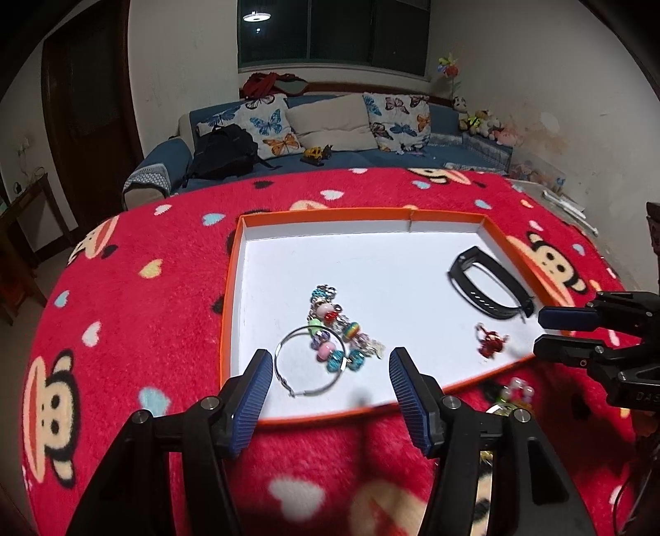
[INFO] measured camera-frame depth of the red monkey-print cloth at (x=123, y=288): 21 centimetres.
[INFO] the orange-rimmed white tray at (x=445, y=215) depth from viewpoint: 28 centimetres.
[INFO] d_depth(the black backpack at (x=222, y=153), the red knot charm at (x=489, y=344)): 93 centimetres.
